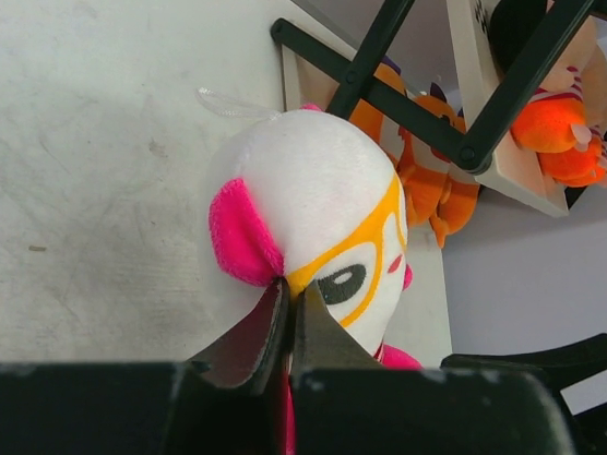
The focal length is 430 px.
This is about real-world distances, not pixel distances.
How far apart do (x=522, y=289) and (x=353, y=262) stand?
776mm

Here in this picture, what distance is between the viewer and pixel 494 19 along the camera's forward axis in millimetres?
438

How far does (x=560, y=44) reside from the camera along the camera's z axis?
1.031 ft

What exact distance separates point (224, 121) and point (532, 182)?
35.1 cm

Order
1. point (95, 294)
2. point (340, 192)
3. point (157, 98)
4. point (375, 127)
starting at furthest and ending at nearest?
point (375, 127)
point (157, 98)
point (95, 294)
point (340, 192)

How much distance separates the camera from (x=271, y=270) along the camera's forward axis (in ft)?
0.460

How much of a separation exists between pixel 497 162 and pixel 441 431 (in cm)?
37.6

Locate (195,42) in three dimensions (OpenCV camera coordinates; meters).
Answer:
(-0.107, -0.185, 0.433)

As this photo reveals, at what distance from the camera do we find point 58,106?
319mm

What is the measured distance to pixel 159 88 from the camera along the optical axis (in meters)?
0.390

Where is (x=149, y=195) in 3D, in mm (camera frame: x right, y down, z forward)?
(-130, -27, 365)

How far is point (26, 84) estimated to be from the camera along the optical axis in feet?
1.000

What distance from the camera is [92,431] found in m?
0.030

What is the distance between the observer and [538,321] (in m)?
0.783

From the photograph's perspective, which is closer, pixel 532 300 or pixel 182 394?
pixel 182 394

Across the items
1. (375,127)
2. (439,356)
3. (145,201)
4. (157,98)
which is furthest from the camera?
(439,356)

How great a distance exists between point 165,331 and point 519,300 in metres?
0.698

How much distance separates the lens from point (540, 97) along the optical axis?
0.409 metres

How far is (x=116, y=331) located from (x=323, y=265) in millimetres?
244

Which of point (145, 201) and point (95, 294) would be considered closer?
point (95, 294)

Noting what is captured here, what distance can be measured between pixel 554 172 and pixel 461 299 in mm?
400

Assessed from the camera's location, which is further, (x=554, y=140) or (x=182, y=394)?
(x=554, y=140)

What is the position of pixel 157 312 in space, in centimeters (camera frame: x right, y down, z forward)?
(-12.0, 7.0, 35.4)
